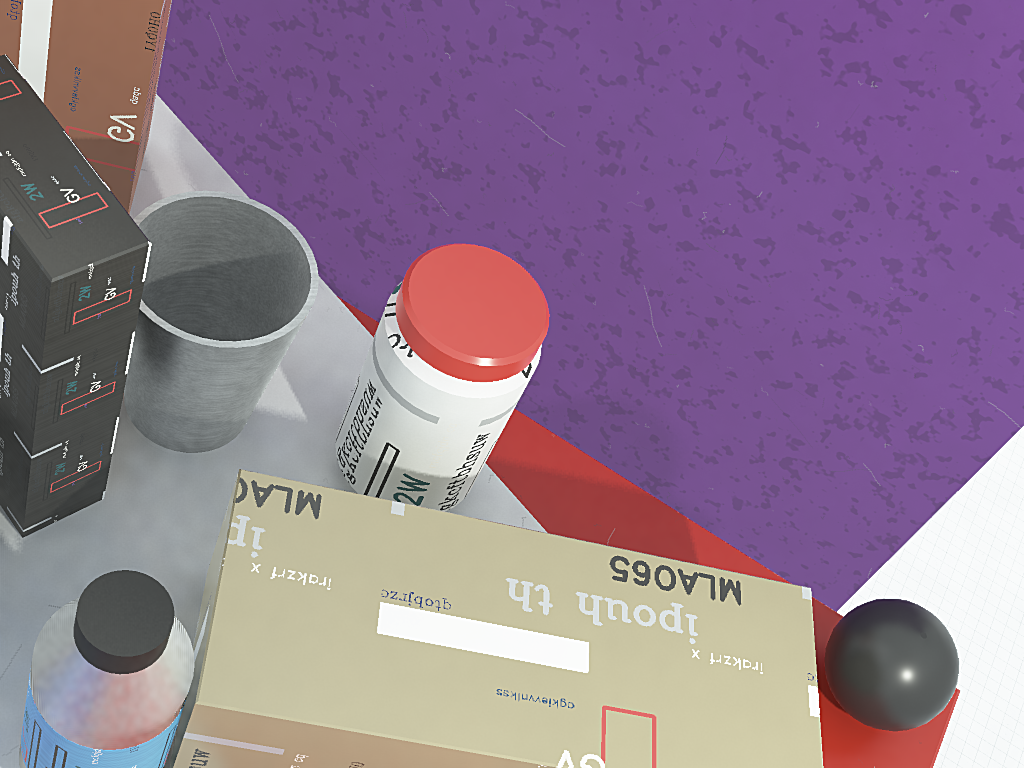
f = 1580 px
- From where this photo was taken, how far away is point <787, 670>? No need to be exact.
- ~60 centimetres.
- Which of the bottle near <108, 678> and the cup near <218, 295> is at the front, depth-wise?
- The bottle.
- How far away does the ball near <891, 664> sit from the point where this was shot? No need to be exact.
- ~66 centimetres.
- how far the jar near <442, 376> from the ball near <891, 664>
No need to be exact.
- ~23 centimetres.
